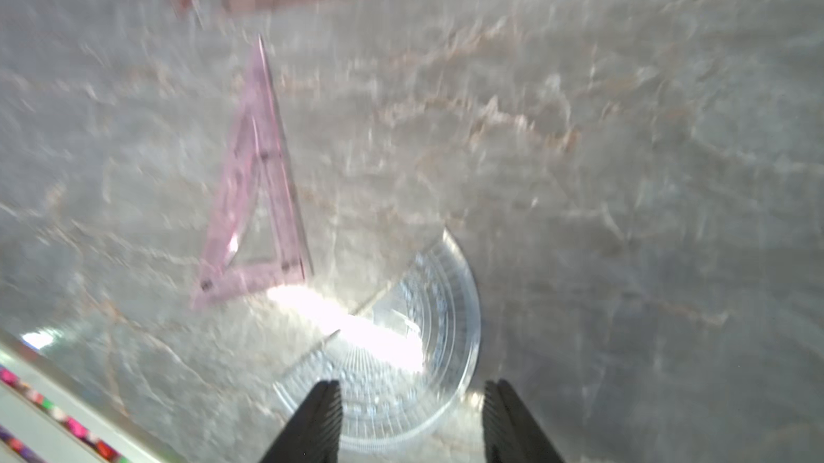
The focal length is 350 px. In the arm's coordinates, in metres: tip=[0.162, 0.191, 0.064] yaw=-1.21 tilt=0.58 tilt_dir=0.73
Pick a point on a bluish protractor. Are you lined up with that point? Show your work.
Bluish protractor: at (446, 311)
Going straight down, the gripper lands at: (438, 344)
Error right in the picture ≈ 0.003 m
Error up in the picture ≈ 0.013 m
Picture right, in the arm's axes = (cos(yaw), sin(yaw)) = (cos(-1.21), sin(-1.21)) = (0.353, -0.936)
Picture up, in the arm's axes = (-sin(yaw), cos(yaw)) = (0.936, 0.353)
Move = error right × picture right + error up × picture up = 0.003 × (0.353, -0.936) + 0.013 × (0.936, 0.353) = (0.013, 0.002) m
New position = tip + move = (0.162, 0.191) + (0.013, 0.002) = (0.175, 0.193) m
Length of the move = √(0.013² + 0.002²) = 0.013 m
Lined up (within 0.02 m)? 0.013 < 0.02, so yes
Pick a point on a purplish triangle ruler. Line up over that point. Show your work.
Purplish triangle ruler: at (261, 277)
Going straight down, the gripper lands at: (438, 344)
Error right in the picture ≈ -0.083 m
Error up in the picture ≈ 0.023 m
Picture right, in the arm's axes = (cos(yaw), sin(yaw)) = (cos(-1.21), sin(-1.21)) = (0.353, -0.936)
Picture up, in the arm's axes = (-sin(yaw), cos(yaw)) = (0.936, 0.353)
Move = error right × picture right + error up × picture up = -0.083 × (0.353, -0.936) + 0.023 × (0.936, 0.353) = (-0.008, 0.086) m
New position = tip + move = (0.162, 0.191) + (-0.008, 0.086) = (0.154, 0.277) m
Length of the move = √((-0.008)² + 0.086²) = 0.086 m
Already lined up (within 0.02 m)? 0.086 ≥ 0.02, so no
